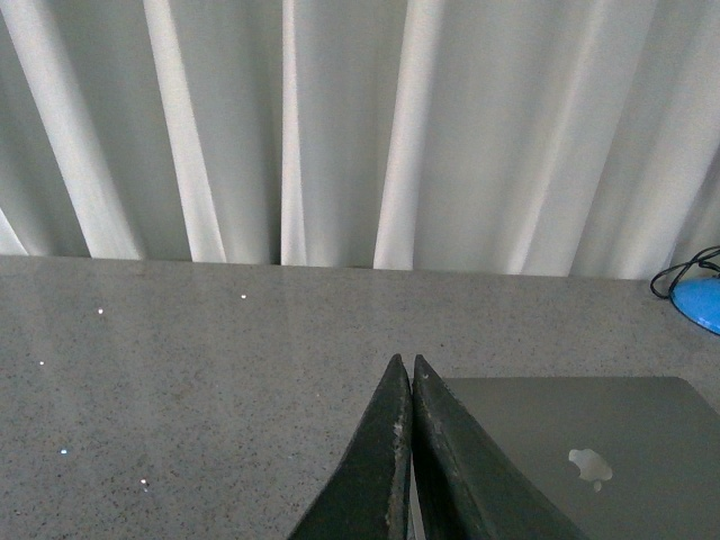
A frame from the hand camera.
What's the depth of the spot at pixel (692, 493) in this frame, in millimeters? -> 353 mm
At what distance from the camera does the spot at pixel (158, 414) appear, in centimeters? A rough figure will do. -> 41 cm
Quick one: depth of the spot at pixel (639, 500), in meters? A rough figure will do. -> 0.35 m
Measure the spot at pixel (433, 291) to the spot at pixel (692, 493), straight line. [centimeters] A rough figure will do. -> 34 cm
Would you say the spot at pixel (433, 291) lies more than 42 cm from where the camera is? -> yes
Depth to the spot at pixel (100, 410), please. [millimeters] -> 412 mm
